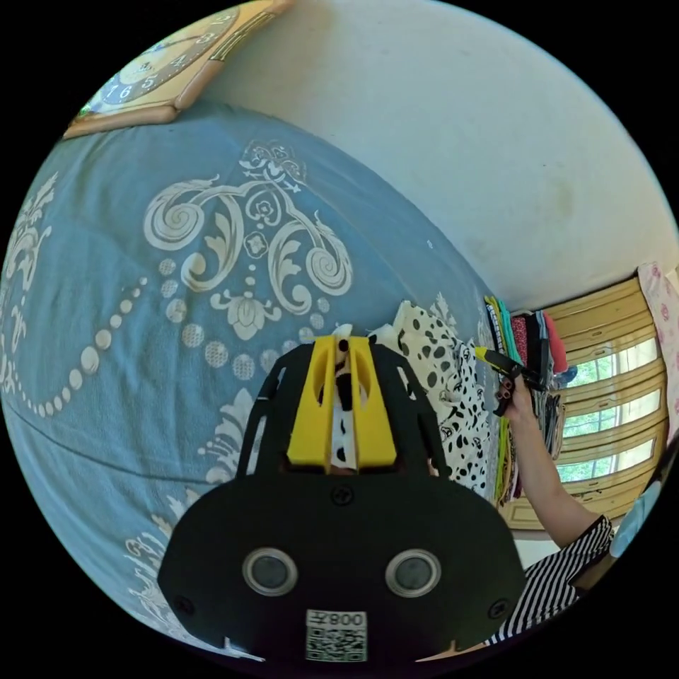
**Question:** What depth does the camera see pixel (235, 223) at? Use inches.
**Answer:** 5.3

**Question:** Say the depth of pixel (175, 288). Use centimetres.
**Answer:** 10.2

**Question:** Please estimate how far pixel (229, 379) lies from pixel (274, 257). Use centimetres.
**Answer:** 10.3

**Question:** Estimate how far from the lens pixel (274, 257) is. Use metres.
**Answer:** 0.151

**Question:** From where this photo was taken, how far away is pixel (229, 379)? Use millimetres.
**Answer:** 117

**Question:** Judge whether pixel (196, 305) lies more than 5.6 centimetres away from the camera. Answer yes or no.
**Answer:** Yes

